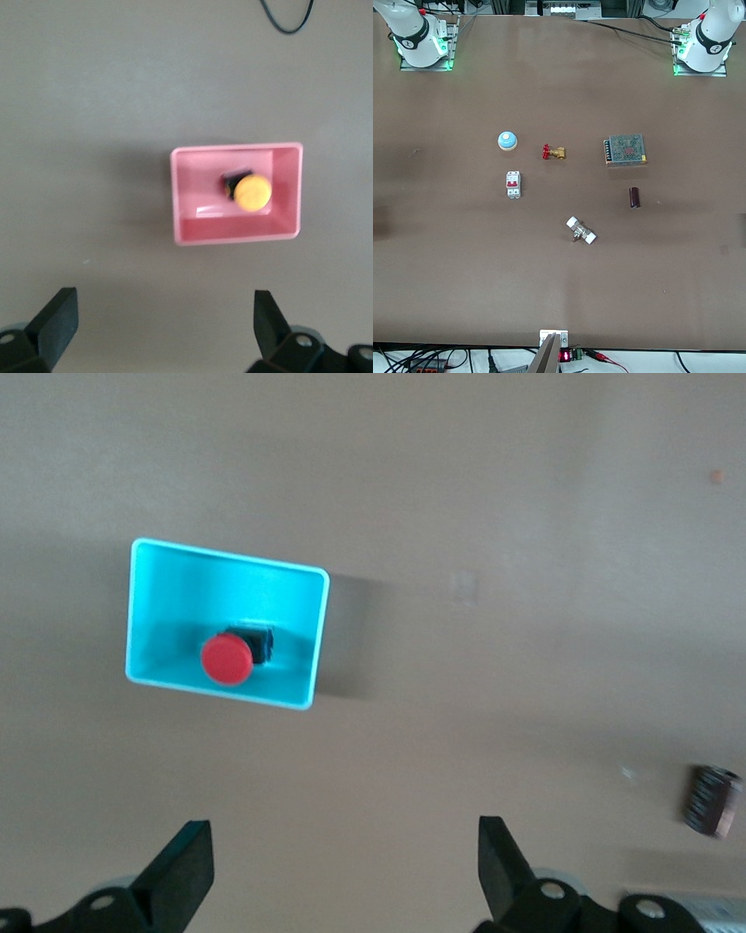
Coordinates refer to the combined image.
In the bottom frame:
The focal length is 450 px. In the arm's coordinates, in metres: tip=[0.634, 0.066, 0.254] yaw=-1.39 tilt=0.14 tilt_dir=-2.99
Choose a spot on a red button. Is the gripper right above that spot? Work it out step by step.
Red button: pixel (228, 660)
Spot straight below the gripper: (366, 660)
Error right in the picture: about -0.102 m
Error up in the picture: about 0.022 m
Picture right, in the arm's axes = (cos(yaw), sin(yaw)) = (cos(-1.39), sin(-1.39)) = (0.180, -0.984)
Picture up, in the arm's axes = (-sin(yaw), cos(yaw)) = (0.984, 0.180)
Move = error right * picture right + error up * picture up = -0.102 * (0.180, -0.984) + 0.022 * (0.984, 0.180) = (0.003, 0.104) m
Goal = tip + move = (0.634, 0.066) + (0.003, 0.104) = (0.637, 0.170) m
Length of the move = sqrt(0.003^2 + 0.104^2) = 0.104 m
Lined up (within 0.02 m)? 0.104 >= 0.02, so no
